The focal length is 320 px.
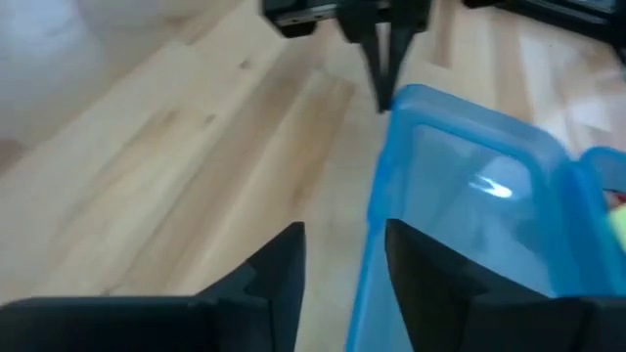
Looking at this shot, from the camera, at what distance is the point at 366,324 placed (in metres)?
0.175

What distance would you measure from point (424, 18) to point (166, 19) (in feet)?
0.808

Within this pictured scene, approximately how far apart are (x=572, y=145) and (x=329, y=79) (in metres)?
0.247

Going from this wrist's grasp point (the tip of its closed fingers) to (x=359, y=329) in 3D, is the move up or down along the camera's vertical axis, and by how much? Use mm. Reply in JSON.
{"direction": "down", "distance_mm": 63}

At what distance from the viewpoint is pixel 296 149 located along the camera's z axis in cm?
24.2

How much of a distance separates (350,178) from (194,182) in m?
0.109

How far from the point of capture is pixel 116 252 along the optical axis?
6.88 inches

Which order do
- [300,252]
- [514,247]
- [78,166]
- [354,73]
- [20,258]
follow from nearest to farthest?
1. [300,252]
2. [20,258]
3. [78,166]
4. [514,247]
5. [354,73]

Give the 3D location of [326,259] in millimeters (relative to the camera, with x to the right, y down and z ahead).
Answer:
(6, 49, 194)

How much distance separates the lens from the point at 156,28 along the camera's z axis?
300mm

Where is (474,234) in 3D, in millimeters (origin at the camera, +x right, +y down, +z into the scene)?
(113, 39, 224)

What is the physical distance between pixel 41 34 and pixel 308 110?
236 millimetres

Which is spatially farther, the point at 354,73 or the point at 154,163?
the point at 354,73

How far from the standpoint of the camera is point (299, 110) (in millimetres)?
268

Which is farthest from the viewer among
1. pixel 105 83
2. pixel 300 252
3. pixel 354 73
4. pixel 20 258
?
pixel 354 73

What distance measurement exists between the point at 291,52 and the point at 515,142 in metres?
0.222

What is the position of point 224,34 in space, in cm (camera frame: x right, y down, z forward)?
(-9.1, -14.4, 31.3)

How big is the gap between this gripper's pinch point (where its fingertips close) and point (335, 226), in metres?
0.100

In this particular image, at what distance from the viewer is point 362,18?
0.736 feet

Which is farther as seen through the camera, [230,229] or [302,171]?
[302,171]

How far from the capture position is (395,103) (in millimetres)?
261

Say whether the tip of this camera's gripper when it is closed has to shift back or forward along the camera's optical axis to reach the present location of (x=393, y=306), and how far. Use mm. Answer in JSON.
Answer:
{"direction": "forward", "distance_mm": 73}

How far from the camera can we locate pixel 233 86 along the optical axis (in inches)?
10.67

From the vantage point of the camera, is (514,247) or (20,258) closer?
(20,258)

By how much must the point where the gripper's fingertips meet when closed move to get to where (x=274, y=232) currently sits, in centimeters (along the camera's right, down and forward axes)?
(-3.6, 1.4, 8.9)

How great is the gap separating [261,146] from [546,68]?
1.246 feet

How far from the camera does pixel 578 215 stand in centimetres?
22.8
